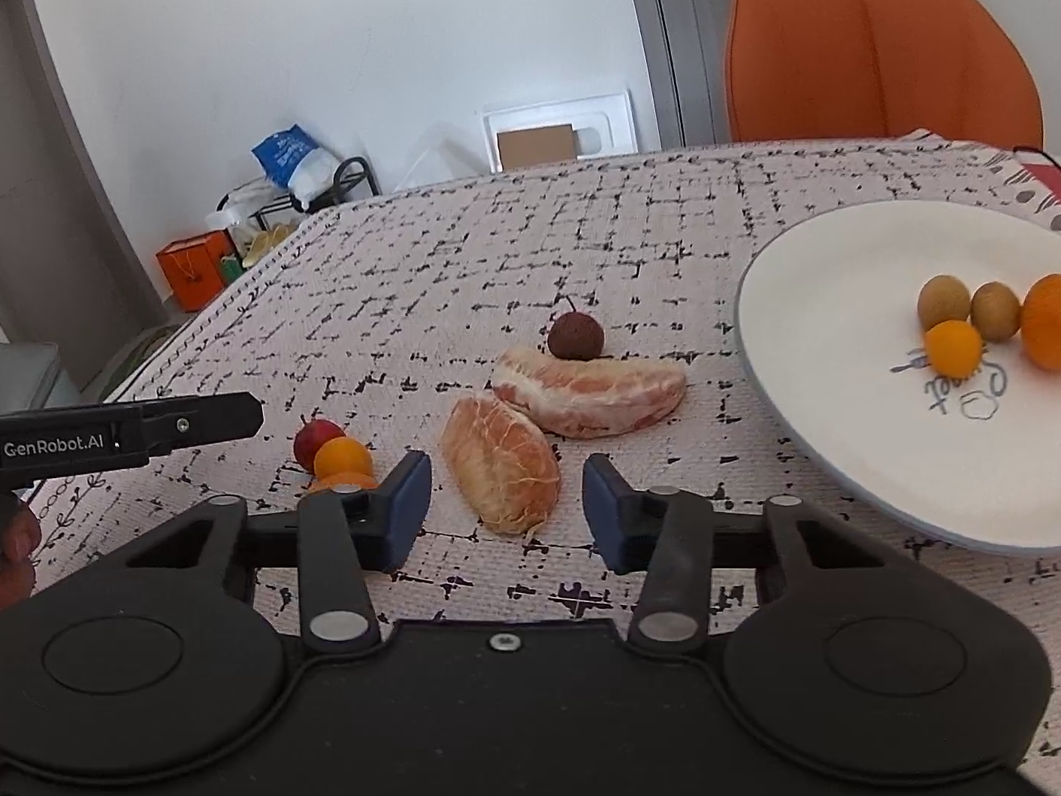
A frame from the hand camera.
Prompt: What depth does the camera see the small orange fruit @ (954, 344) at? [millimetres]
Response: 170 mm

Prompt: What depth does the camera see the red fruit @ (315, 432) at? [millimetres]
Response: 238 mm

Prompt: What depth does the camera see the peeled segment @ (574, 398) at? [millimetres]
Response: 218 mm

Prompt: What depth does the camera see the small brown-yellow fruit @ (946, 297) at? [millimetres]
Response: 186 mm

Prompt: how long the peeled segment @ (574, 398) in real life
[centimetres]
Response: 8.0 cm

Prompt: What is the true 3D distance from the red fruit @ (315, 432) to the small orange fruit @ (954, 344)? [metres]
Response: 0.274 m

